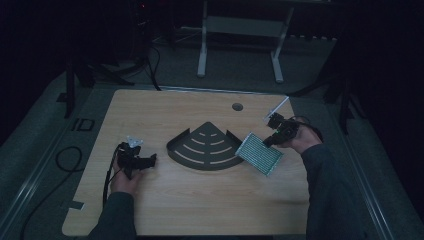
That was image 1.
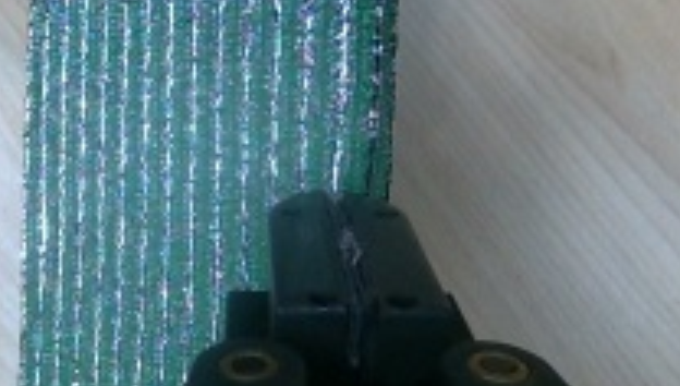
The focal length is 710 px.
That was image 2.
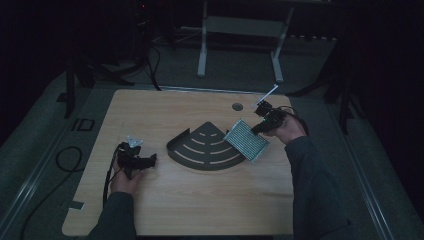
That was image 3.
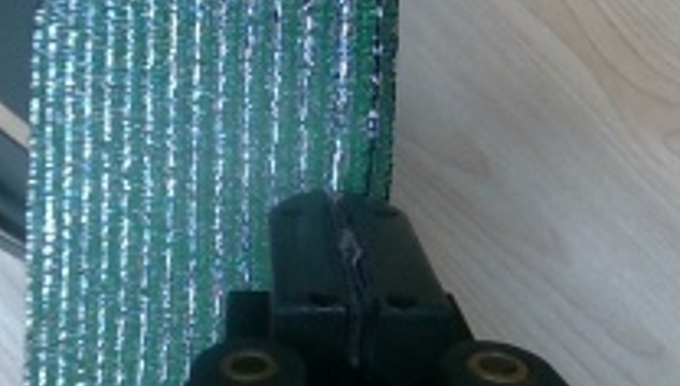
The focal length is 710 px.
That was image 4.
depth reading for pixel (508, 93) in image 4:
0.256 metres.
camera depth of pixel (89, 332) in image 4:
0.162 metres.
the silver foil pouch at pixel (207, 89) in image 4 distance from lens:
0.149 metres.
